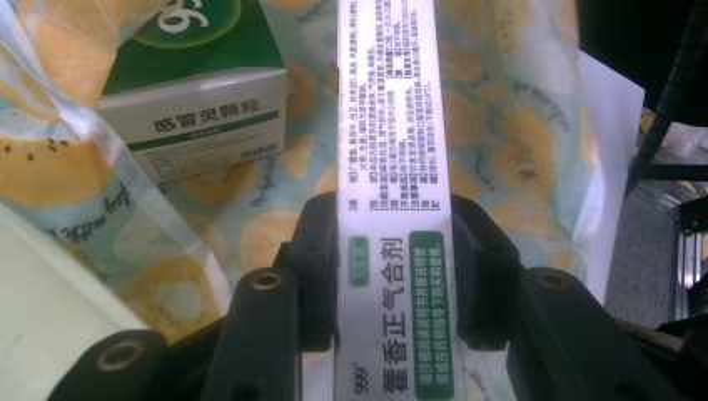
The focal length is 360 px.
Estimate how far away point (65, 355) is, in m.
0.17
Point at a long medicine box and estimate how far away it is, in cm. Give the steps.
Location: (389, 167)
Edge pixels: (338, 200), (450, 200)
Apparent size = 450 - 338 = 112 px
True size ≈ 2.5 cm
Depth = focal length · true size / apparent size = 360 · 2.5 / 112 = 8.0 cm
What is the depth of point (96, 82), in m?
0.14
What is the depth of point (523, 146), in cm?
27.0
